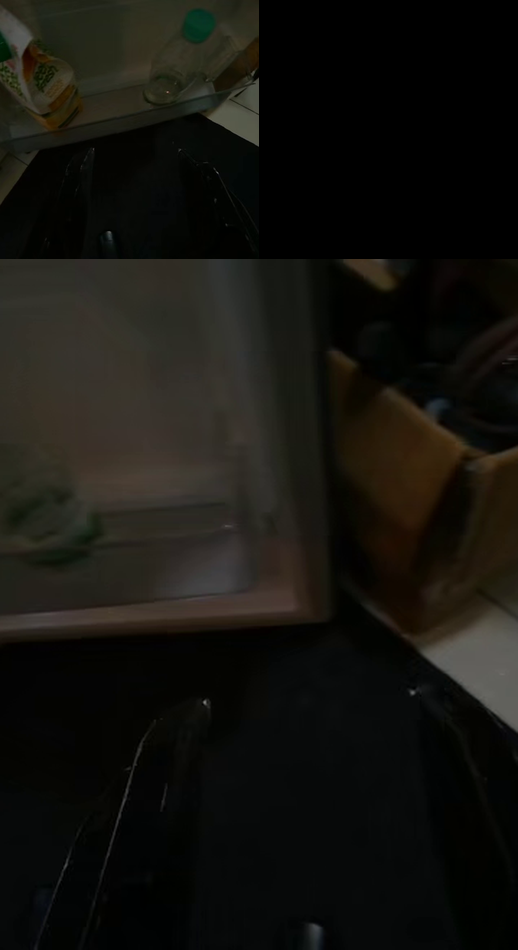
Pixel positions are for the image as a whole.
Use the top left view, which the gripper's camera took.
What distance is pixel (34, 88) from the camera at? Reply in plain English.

Close to 229 mm.

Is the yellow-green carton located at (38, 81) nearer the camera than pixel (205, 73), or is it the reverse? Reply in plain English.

Going with the yellow-green carton located at (38, 81).

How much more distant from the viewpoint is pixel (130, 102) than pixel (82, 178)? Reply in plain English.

312 mm behind.

